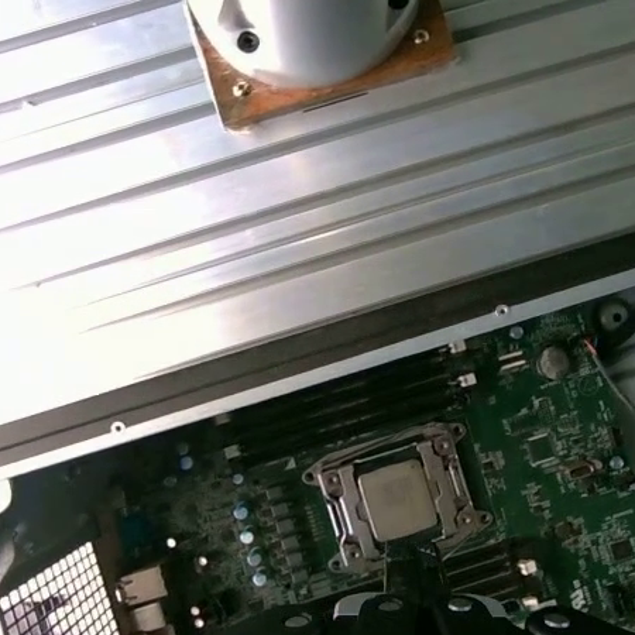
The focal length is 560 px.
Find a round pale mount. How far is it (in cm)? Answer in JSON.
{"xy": [304, 43], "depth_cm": 31.5}
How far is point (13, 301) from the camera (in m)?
0.36
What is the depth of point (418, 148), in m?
0.36
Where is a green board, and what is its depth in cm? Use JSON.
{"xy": [545, 466], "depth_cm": 34.0}
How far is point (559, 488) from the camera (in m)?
0.34
